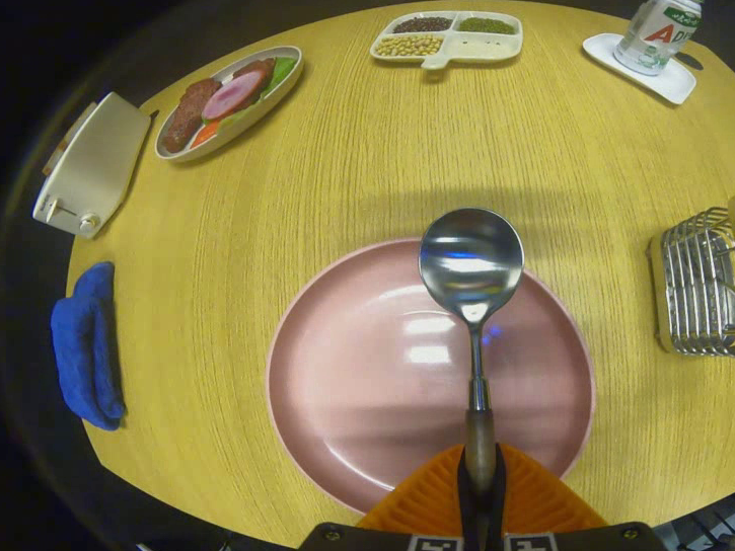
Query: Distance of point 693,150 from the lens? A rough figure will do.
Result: About 180 mm
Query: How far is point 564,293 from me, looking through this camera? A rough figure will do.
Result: About 184 mm
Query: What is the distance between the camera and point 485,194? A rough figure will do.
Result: About 217 mm
